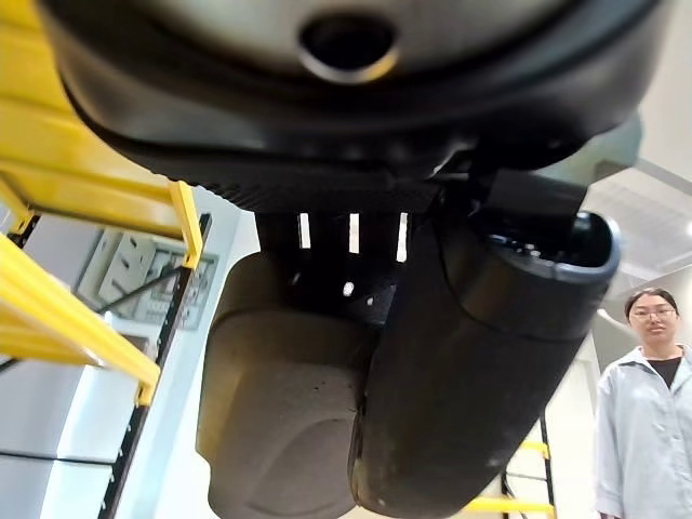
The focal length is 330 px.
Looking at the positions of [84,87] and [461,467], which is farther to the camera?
[461,467]

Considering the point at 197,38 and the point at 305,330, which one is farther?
the point at 305,330

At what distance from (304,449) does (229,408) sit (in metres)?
0.029

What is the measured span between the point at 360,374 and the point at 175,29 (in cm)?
9.0

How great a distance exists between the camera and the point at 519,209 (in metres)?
0.063

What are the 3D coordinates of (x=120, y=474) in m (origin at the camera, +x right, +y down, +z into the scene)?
(-0.586, 0.484, 0.810)

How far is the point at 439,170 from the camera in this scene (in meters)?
0.066

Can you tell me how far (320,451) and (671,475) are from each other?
153.8 cm

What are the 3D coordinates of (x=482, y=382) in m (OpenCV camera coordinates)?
(0.026, 0.022, 0.069)

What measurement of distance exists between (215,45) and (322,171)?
0.081ft

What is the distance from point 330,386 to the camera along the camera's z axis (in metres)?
0.104

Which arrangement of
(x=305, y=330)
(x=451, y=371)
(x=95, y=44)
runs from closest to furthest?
(x=95, y=44), (x=451, y=371), (x=305, y=330)

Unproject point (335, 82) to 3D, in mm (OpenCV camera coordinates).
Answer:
(-4, -32, 54)

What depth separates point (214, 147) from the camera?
6.0 cm

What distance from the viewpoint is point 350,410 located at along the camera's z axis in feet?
0.344

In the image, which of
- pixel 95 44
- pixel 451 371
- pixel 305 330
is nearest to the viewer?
pixel 95 44

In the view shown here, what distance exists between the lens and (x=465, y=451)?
3.22 inches

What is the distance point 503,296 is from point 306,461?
0.090m

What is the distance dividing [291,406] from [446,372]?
0.058 m

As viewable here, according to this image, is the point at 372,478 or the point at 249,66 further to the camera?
the point at 372,478

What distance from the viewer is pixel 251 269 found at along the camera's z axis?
10.4cm

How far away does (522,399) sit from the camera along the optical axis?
0.074 meters

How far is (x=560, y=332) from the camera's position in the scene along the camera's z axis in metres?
0.065
